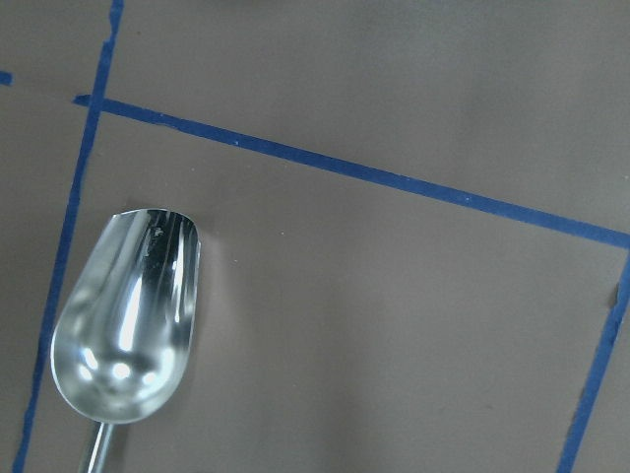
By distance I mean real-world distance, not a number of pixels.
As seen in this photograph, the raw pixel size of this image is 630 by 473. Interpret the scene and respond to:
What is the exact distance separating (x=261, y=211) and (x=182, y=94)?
4.12 inches

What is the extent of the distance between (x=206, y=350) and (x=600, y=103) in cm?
33.1

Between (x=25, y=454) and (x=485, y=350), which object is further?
(x=25, y=454)

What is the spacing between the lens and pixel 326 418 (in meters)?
0.344

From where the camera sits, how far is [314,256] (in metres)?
0.335

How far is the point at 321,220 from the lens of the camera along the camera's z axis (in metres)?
0.333

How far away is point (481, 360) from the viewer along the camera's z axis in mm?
327

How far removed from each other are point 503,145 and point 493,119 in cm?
1.9

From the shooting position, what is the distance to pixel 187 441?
0.357 metres

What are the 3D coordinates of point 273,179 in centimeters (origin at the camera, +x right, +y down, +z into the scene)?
(-3.2, -4.1, 33.4)

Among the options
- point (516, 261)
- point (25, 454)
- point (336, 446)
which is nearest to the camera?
point (516, 261)

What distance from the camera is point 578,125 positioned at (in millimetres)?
308

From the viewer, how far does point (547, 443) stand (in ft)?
1.070

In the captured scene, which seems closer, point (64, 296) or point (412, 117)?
point (412, 117)

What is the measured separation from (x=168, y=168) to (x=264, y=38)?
0.118m

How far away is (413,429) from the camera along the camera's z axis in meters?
0.337

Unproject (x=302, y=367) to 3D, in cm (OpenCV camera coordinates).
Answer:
(-1.0, 9.9, 34.3)

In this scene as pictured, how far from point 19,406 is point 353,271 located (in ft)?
0.971

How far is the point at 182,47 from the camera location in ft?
1.099

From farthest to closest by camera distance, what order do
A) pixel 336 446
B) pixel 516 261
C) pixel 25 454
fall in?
pixel 25 454 → pixel 336 446 → pixel 516 261

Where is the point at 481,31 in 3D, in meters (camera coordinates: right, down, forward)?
(0.113, -0.139, 0.311)

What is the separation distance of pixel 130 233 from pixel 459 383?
26.3 centimetres
